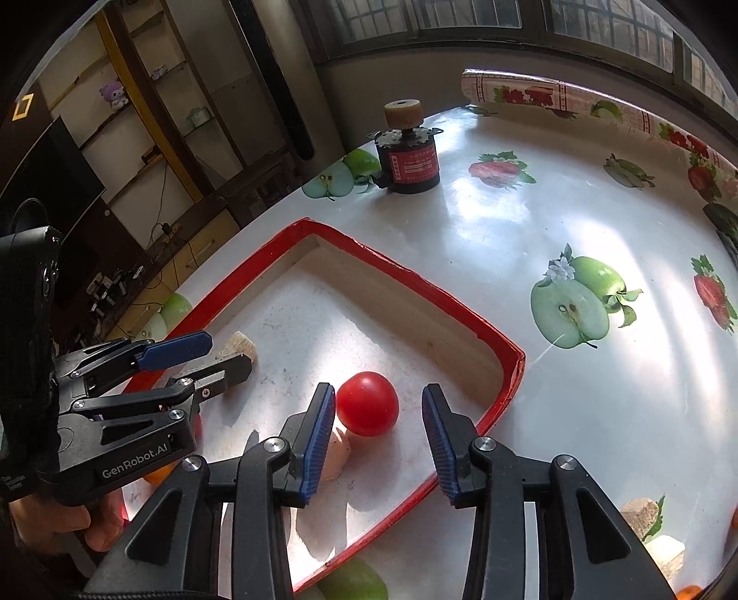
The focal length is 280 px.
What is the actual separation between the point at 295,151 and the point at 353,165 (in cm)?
167.2

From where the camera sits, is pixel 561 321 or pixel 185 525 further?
pixel 561 321

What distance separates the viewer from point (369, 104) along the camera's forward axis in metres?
1.397

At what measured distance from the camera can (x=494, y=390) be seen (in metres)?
0.143

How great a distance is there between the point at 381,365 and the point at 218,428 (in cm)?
12.4

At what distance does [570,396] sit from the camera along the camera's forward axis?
13.0 centimetres

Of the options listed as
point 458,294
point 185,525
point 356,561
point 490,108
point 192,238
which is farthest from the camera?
point 192,238

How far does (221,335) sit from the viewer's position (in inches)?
8.50

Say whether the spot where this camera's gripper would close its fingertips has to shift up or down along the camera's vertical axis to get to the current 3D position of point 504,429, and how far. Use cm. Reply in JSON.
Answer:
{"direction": "down", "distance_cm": 2.3}

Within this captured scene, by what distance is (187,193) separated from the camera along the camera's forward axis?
4.894 feet

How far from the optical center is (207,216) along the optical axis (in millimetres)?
1405

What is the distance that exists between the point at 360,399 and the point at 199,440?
0.136 metres

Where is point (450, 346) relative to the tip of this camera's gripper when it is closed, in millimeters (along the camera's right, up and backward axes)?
(42, 20, -33)

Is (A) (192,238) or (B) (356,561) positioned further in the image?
(A) (192,238)

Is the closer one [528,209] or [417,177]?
[528,209]

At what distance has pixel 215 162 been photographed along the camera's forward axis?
1.454m

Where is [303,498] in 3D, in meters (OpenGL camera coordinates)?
(-0.020, -0.049, -0.065)

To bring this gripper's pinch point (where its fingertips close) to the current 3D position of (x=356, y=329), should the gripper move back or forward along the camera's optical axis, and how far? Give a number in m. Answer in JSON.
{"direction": "forward", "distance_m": 0.057}

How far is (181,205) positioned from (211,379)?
2.039m

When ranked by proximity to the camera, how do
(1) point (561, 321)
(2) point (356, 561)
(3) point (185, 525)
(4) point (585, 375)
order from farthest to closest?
1. (1) point (561, 321)
2. (4) point (585, 375)
3. (2) point (356, 561)
4. (3) point (185, 525)

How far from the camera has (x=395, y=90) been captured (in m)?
1.213

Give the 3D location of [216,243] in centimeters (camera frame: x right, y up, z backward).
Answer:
(-94.5, 44.4, -145.0)

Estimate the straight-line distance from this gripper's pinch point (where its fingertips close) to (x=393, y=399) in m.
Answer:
0.010

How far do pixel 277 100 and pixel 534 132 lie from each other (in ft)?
5.364

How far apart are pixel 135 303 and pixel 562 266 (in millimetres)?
1855

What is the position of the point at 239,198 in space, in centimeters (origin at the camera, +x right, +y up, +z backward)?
(-69.4, 60.8, -123.1)

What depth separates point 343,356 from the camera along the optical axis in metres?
0.178
